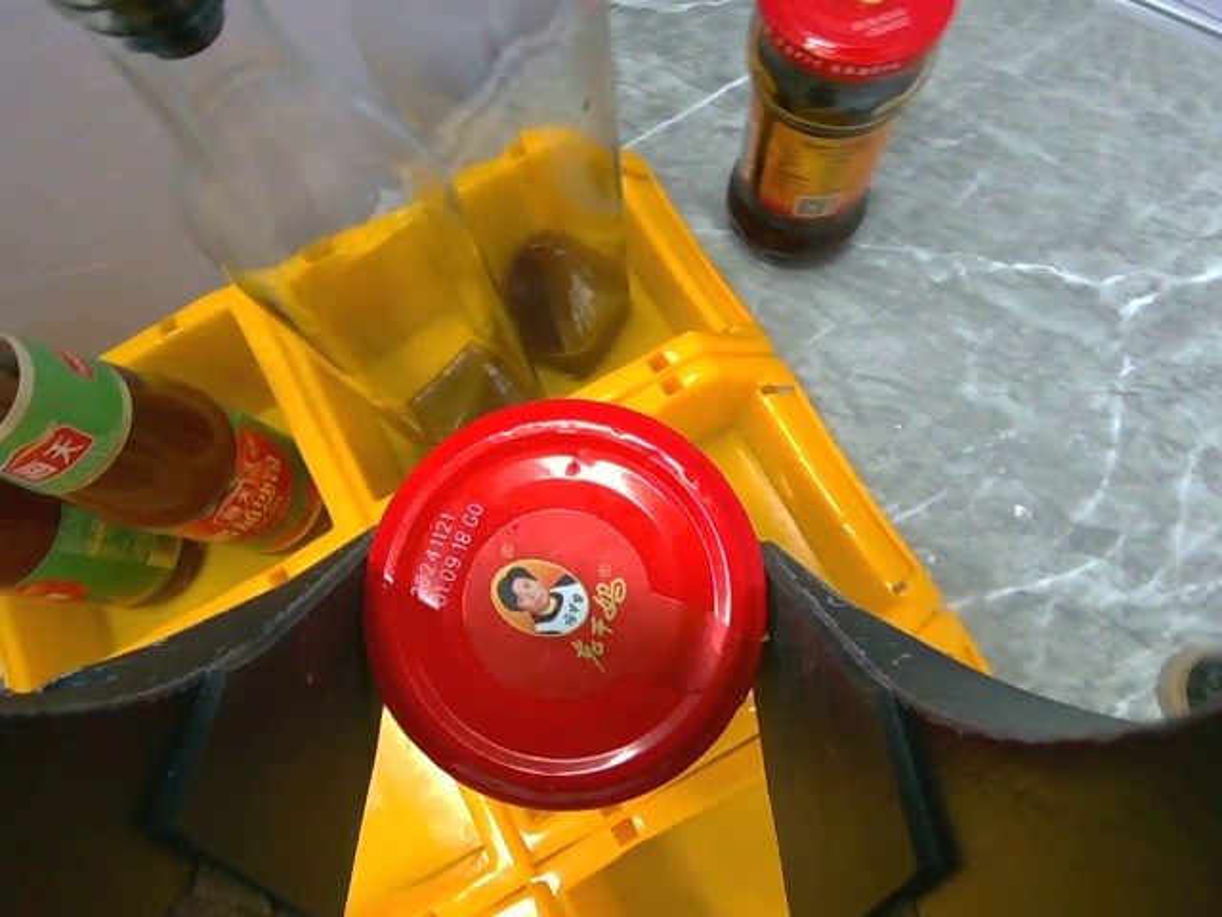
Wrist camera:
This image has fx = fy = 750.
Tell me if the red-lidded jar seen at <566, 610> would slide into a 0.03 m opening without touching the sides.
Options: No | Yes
No
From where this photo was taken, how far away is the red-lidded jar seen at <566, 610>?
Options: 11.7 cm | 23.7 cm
11.7 cm
